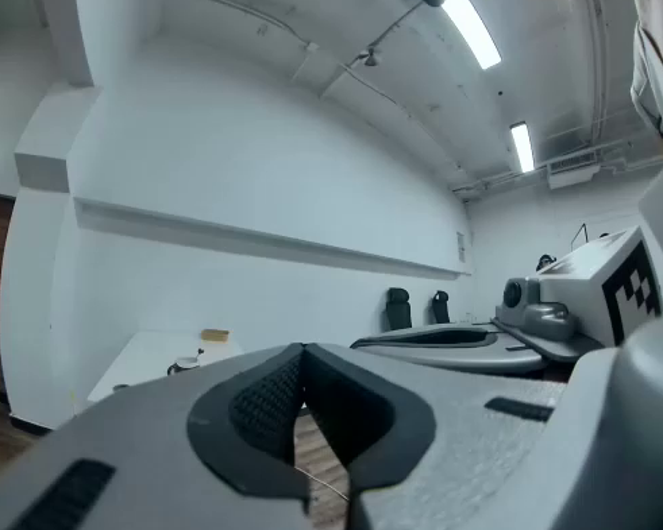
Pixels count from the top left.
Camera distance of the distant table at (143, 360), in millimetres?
roughly 609 millimetres

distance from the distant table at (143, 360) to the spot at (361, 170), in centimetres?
roughly 229.5 centimetres

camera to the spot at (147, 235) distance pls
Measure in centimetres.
roughly 97.7 centimetres

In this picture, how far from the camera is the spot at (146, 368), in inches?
roughly 22.1 inches

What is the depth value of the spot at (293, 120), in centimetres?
roughly 155.3 centimetres

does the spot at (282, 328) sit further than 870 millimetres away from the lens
yes

